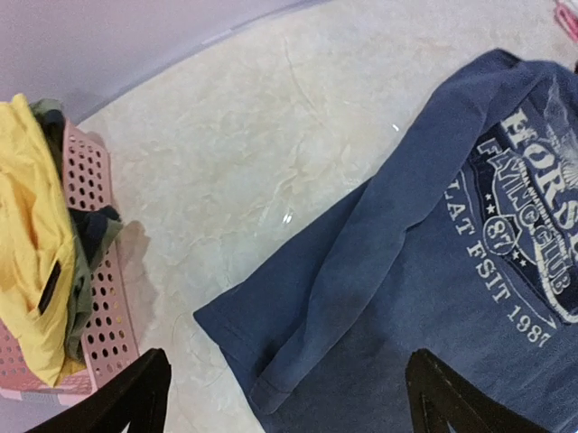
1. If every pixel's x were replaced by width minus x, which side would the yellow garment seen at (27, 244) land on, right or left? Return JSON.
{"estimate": "right"}
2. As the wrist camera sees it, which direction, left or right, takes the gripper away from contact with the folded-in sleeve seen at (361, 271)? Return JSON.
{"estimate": "left"}
